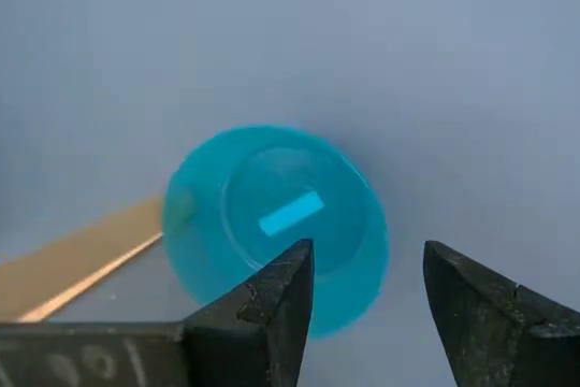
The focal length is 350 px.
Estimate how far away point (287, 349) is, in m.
0.073
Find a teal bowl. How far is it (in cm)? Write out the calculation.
Pixel: (267, 189)
Edge pixels: (166, 192), (387, 257)
Size in pixels = sqrt((387 - 166)**2 + (257 - 192)**2) = 230 px
True size ~ 13.4 cm
Distance = focal length * true size / size in pixels = 350 * 13.4 / 230 = 20.4 cm
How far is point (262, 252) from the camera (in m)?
0.225
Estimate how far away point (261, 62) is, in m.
0.194
